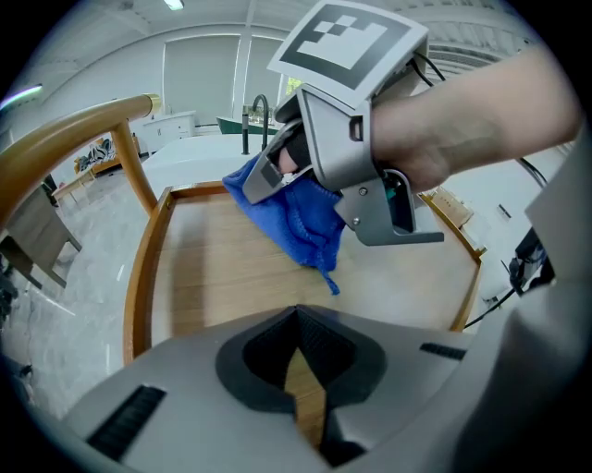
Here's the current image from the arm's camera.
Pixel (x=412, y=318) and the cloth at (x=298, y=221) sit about 7 inches from each other.
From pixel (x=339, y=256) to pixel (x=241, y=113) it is 150 inches.
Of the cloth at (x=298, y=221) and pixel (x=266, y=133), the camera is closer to the cloth at (x=298, y=221).
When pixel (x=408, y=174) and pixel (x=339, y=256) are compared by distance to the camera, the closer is pixel (x=408, y=174).
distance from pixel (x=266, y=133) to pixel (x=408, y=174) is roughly 28 inches
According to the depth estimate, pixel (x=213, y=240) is 5 inches from the camera.
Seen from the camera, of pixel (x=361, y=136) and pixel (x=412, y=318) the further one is pixel (x=412, y=318).
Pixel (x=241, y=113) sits 95 inches from the camera.
